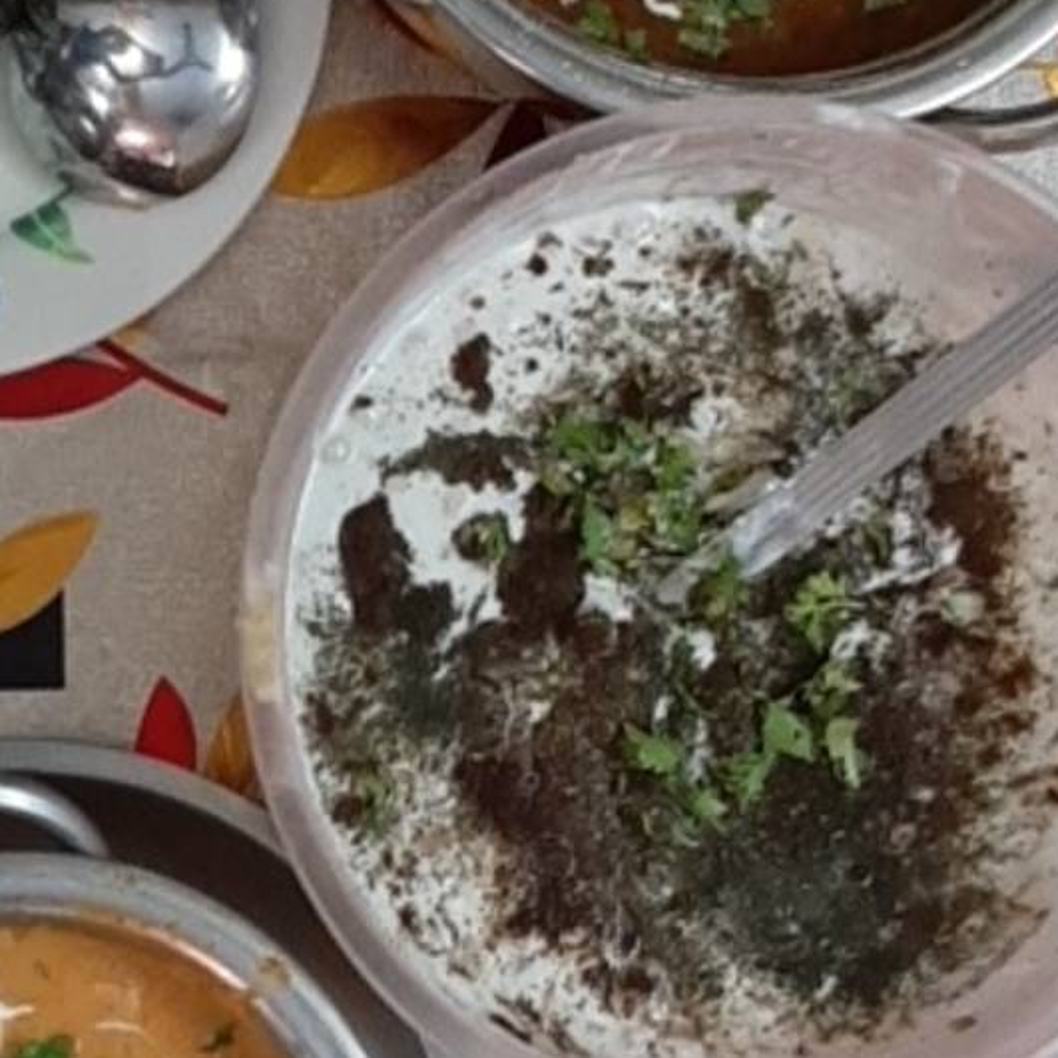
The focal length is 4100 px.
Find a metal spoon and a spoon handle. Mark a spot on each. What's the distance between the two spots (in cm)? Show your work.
Metal spoon: at (138, 76), depth ≈ 93.4 cm
Spoon handle: at (929, 407), depth ≈ 92.7 cm
Difference across the image ≈ 19.4 cm
Depth difference = 93.4 − 92.7 = 0.7 cm
Distance = √(difference across the image² + depth difference²) = √(19.4² + 0.7²) = 19.4 cm
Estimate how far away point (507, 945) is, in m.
0.961
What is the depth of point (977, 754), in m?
0.980
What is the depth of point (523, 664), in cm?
96.0
